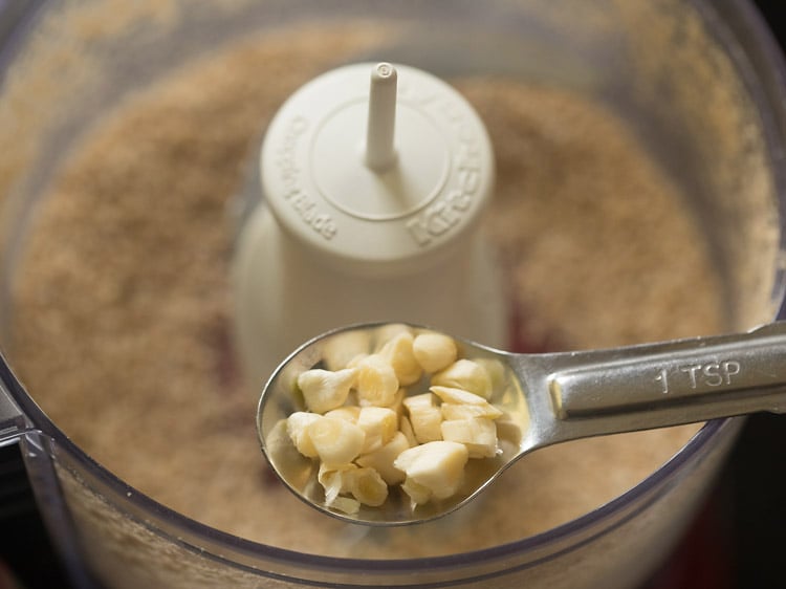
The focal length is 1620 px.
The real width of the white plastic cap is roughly 0.045 meters.
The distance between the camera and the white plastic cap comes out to 0.310 meters.
